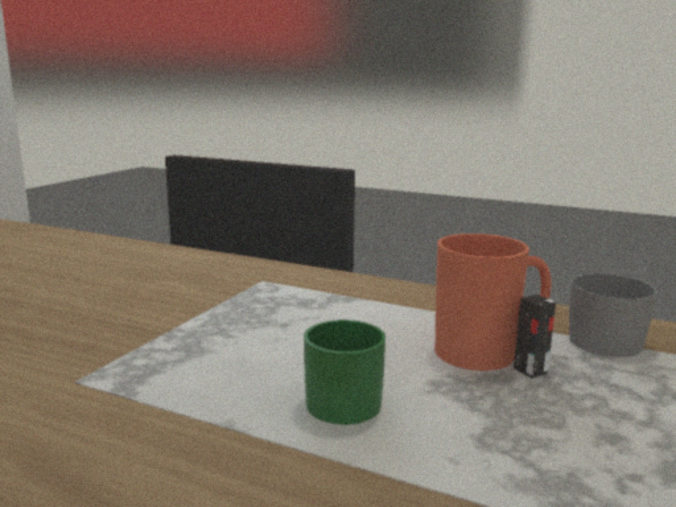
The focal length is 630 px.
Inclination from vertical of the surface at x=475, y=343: 2 degrees
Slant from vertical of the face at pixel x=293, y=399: 90 degrees
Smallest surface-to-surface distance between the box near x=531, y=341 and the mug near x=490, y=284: 5 mm
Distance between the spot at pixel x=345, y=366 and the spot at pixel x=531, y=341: 195 mm
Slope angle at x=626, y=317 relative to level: 88 degrees
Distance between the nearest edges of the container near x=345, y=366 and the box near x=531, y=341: 144 mm
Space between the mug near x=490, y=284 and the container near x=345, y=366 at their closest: 94 mm
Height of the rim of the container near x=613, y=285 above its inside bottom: 60 mm
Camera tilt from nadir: 73 degrees
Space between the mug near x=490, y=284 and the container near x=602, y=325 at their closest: 29 mm
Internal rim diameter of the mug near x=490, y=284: 80 mm
